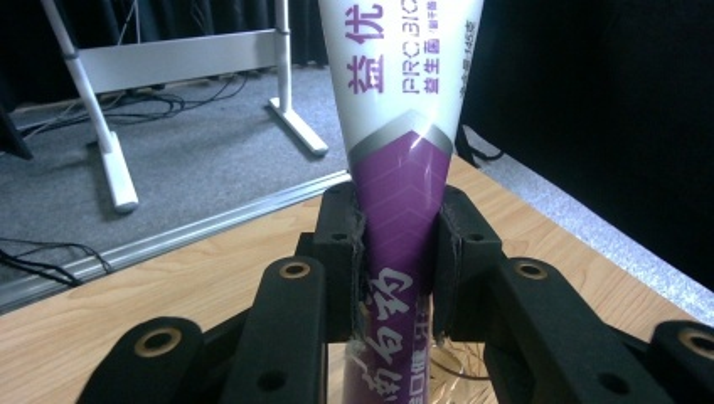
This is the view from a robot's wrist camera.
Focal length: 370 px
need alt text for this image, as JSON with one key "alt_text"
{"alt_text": "Black robot gripper holding a tube with Chinese lettering above a wooden table"}
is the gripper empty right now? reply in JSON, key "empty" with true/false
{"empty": false}
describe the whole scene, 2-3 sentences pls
A black two-jaw gripper is holding a purple and white tube upright over a light wood-grain table, with something clear and glassy partly hidden behind the jaws. Beyond the table there's a grey carpeted floor with white metal furniture legs and loose black cables. Dark curtains or panels close off the background.
depth from camera for pixel x=558, y=93
(Unit: inches) No need to be exact.
48 inches.
Could you tell me how far apart pixel x=329, y=261 and pixel x=118, y=174 really are in inches? No need to be exact.
58 inches.
Say the depth of the toothpaste tube at x=403, y=127. (Unit: inches) No need to be exact.
3 inches.
Compared to pixel x=664, y=228, how much farther from the lens is pixel x=118, y=174 in inches? No need to be exact.
8 inches.
